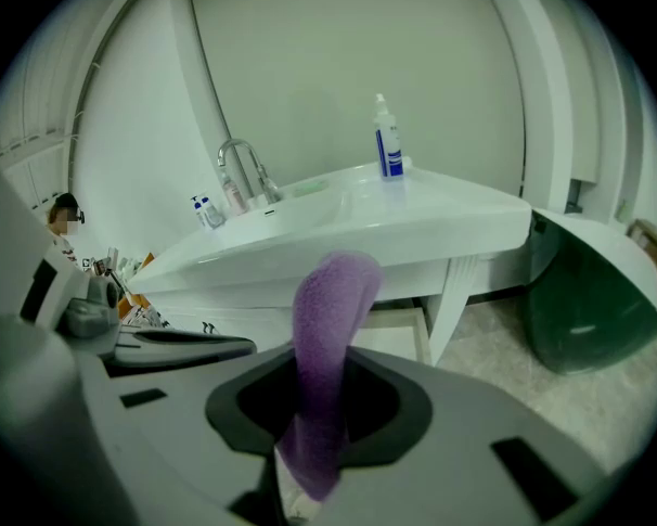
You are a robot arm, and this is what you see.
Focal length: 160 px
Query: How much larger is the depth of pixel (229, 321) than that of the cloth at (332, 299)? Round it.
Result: 28 centimetres
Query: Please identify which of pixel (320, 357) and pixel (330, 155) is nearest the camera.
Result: pixel (320, 357)
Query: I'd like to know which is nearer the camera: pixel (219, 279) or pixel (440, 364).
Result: pixel (219, 279)
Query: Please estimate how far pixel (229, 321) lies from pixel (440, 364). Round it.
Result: 89 centimetres
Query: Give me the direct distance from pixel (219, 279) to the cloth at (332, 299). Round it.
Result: 20 centimetres
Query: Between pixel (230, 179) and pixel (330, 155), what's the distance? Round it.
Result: 44 centimetres
